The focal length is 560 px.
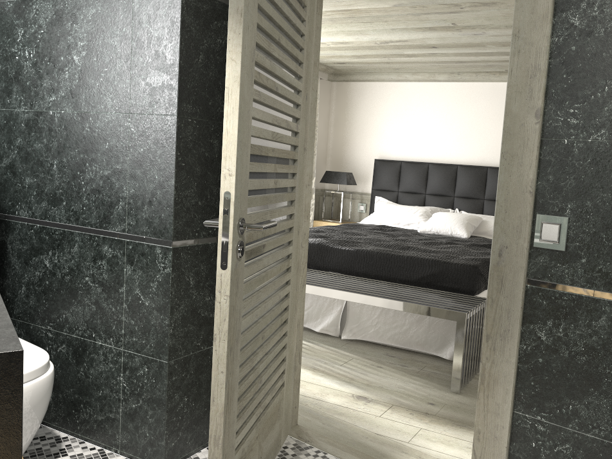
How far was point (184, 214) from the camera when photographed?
2.63 m

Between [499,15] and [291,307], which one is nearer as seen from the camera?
[291,307]

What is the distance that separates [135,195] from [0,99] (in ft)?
3.56

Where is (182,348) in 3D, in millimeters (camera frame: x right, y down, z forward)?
(-567, 554, 2712)

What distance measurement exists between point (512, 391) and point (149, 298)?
5.41 ft

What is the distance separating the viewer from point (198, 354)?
9.21 feet

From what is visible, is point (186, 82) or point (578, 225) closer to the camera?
point (578, 225)

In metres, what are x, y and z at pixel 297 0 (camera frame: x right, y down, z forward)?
(-0.04, -1.04, 2.59)

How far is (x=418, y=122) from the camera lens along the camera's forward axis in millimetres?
7438

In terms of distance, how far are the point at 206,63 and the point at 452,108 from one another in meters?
5.19

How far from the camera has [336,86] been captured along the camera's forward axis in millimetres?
8089

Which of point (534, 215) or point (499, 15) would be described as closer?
point (534, 215)

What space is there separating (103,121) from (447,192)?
518 cm

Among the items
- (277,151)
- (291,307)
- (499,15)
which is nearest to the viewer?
(277,151)

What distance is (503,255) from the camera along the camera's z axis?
2.18 m

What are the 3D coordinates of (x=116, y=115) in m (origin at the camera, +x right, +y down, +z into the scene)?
(-0.86, -0.53, 2.72)

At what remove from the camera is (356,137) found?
26.1 ft

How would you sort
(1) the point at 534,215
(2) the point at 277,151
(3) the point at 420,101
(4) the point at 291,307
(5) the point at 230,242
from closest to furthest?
(5) the point at 230,242, (1) the point at 534,215, (2) the point at 277,151, (4) the point at 291,307, (3) the point at 420,101

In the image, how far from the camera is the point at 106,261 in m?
2.82

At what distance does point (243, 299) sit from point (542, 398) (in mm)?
1227

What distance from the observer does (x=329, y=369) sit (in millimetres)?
4099

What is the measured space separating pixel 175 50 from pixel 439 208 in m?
5.09

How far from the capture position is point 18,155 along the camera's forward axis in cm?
312
